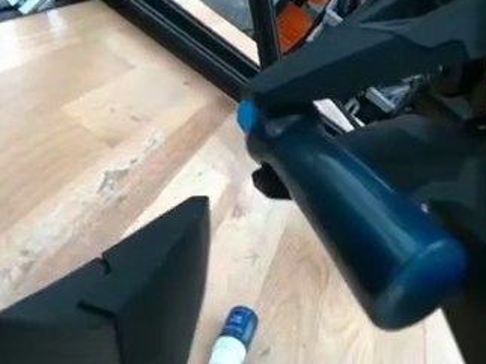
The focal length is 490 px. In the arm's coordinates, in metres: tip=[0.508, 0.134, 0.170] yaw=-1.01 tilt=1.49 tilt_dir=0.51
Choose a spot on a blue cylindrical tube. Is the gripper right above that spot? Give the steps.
Blue cylindrical tube: at (363, 214)
Going straight down, the gripper lands at: (314, 214)
Gap right in the image ≈ -0.003 m
Gap up in the image ≈ -0.019 m
Image right, in the arm's axes = (cos(yaw), sin(yaw)) = (cos(-1.01), sin(-1.01)) = (0.532, -0.847)
Image up, in the arm's axes = (-sin(yaw), cos(yaw)) = (0.847, 0.532)
Move = gap right × image right + gap up × image up = -0.003 × (0.532, -0.847) + (-0.019) × (0.847, 0.532) = (-0.018, -0.008) m
New position = tip + move = (0.508, 0.134) + (-0.018, -0.008) = (0.490, 0.126) m
Length of the move = √((-0.018)² + (-0.008)²) = 0.01970 m
Lined up (within 0.02 m)? 0.01970 < 0.02, so yes
